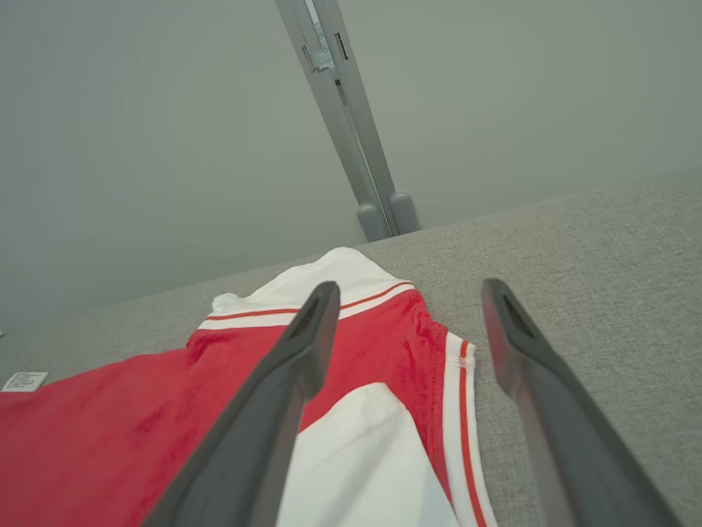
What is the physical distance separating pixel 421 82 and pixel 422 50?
36 millimetres

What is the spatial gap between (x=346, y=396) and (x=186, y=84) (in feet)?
1.53

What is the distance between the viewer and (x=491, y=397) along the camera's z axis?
18.0cm

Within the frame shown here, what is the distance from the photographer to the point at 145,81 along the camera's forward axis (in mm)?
489

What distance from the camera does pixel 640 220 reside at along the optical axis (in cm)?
24.0

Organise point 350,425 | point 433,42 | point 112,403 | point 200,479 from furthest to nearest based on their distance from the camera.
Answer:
1. point 433,42
2. point 112,403
3. point 350,425
4. point 200,479

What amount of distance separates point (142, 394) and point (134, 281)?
1.763ft

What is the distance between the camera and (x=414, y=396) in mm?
191

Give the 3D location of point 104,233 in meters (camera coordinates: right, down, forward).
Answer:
(-0.413, -0.051, 0.653)

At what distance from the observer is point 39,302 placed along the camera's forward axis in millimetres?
779

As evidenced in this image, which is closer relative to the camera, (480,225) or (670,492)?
(670,492)

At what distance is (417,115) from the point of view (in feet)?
1.57

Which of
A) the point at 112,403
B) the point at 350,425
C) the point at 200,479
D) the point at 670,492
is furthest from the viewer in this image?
the point at 112,403

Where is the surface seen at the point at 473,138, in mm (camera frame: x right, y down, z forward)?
(174, -177, 492)

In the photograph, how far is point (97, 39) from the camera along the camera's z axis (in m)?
0.46

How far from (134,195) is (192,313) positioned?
35.8 centimetres

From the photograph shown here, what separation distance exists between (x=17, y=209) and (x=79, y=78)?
0.28 meters

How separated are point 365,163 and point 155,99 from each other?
29.0 centimetres

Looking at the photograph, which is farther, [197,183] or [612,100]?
[197,183]

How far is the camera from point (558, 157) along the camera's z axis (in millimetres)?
494

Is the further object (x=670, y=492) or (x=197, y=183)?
(x=197, y=183)

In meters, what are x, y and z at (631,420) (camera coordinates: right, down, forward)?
(0.129, 0.073, 0.149)

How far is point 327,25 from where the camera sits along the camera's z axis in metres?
0.43
